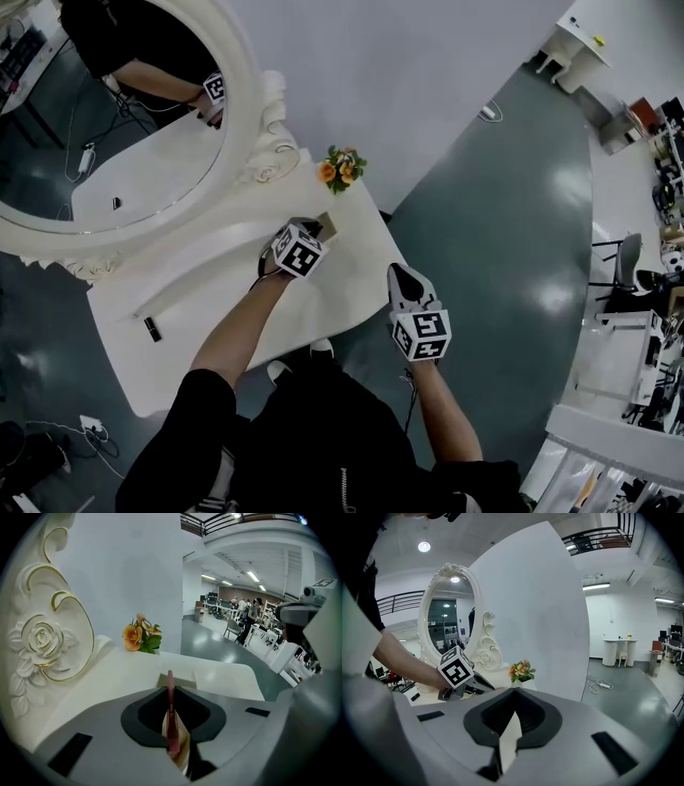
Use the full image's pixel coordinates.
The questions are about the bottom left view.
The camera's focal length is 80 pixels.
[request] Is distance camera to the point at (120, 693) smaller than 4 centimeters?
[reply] No
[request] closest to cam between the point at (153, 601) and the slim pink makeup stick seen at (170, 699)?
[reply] The slim pink makeup stick seen at (170, 699)
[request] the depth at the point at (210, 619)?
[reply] 363.0 centimeters
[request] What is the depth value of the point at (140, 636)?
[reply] 16.6 centimeters
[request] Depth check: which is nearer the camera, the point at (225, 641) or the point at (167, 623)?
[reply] The point at (167, 623)
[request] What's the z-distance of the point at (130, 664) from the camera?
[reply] 14.2 centimeters
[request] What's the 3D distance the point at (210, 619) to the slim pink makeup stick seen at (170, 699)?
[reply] 431.7 centimeters
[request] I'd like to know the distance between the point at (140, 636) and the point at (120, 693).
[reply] 11.4 centimeters
